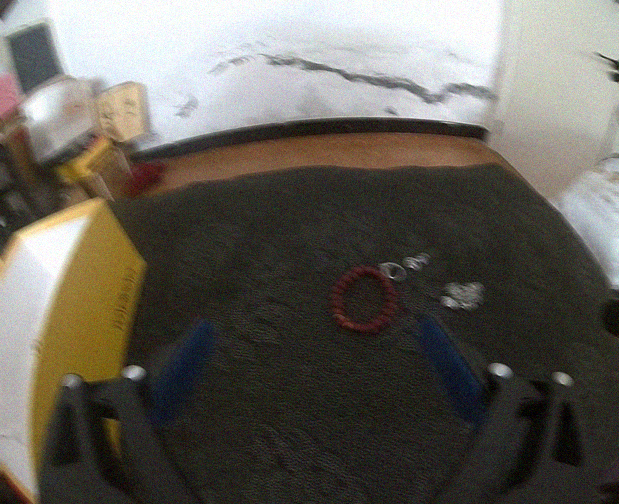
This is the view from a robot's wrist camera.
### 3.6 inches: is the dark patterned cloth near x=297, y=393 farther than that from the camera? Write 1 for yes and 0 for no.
1

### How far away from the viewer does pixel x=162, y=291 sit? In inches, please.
The camera is 9.9 inches from pixel x=162, y=291.

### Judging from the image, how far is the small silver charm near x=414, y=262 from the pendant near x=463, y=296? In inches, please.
Around 2.6 inches, point to point.

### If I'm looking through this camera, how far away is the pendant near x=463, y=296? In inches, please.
The pendant near x=463, y=296 sits about 8.9 inches away.

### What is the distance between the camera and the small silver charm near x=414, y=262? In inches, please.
About 10.2 inches from the camera.

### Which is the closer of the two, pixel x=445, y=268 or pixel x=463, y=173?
Should be pixel x=445, y=268.

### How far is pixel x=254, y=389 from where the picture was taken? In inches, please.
It's 7.3 inches away.

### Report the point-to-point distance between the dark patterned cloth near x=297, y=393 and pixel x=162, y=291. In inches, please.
It's about 7.2 inches.

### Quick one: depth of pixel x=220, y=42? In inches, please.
The depth is 37.4 inches.

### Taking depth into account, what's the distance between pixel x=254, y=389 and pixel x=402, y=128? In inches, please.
It comes to 64.1 inches.

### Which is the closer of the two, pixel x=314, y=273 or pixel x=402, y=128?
Going with pixel x=314, y=273.

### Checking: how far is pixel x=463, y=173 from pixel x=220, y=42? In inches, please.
Looks like 52.5 inches.

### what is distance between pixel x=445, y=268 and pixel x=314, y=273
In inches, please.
5.6 inches or so.

